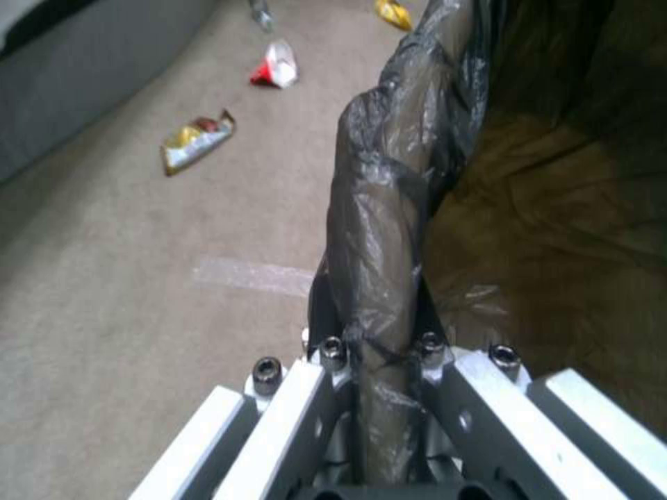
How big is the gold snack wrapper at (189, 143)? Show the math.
Physical size ~ 18.0 cm
Edge pixels: (164, 161), (231, 115)
Size in pixels = sqrt((231 - 164)**2 + (161 - 115)**2) = 81 px
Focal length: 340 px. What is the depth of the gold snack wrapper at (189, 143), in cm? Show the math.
Distance from the camera = focal length * physical size / size in pixels = 340 * 18.0 / 81 = 75.6 cm
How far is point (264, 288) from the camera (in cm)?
53.4
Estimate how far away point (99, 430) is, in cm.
40.9
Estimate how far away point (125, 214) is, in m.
0.621
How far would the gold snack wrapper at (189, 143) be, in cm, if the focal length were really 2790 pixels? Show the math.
Distance from the camera = focal length * physical size / size in pixels = 2790 * 18.0 / 81 = 620.0 cm
